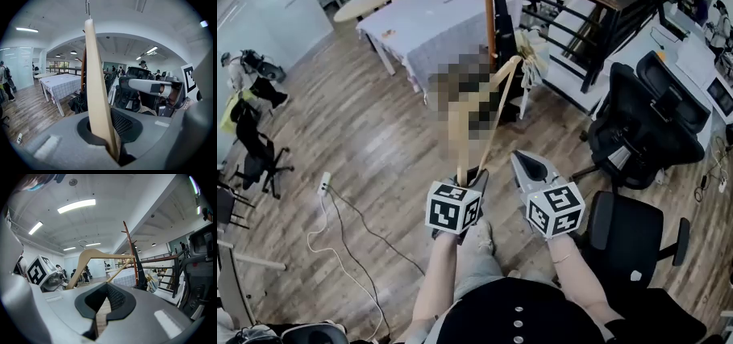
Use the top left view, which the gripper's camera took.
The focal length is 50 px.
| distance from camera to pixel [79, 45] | 3.497 m. |
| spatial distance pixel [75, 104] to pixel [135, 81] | 0.711 m. |
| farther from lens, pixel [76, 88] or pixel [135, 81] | Pixel [76, 88]. |
